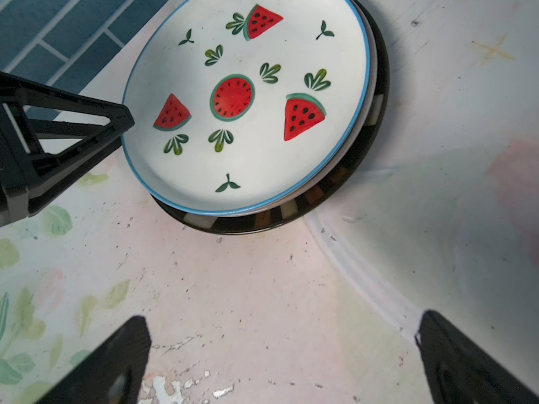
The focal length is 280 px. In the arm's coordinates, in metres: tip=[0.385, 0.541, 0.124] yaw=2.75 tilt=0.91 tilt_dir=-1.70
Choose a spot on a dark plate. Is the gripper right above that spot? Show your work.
Dark plate: pixel (224, 225)
Spot straight below the gripper: (324, 312)
Error right in the picture ~ -0.065 m
Error up in the picture ~ 0.053 m
Picture right, in the arm's axes = (cos(yaw), sin(yaw)) = (cos(2.75), sin(2.75)) = (-0.924, 0.382)
Picture up, in the arm's axes = (-sin(yaw), cos(yaw)) = (-0.382, -0.924)
Move = error right * picture right + error up * picture up = -0.065 * (-0.924, 0.382) + 0.053 * (-0.382, -0.924) = (0.040, -0.074) m
Goal = tip + move = (0.385, 0.541) + (0.040, -0.074) = (0.425, 0.467) m
Length of the move = sqrt(0.040**2 + (-0.074)**2) = 0.084 m
Lined up (within 0.02 m)? 0.084 >= 0.02, so no
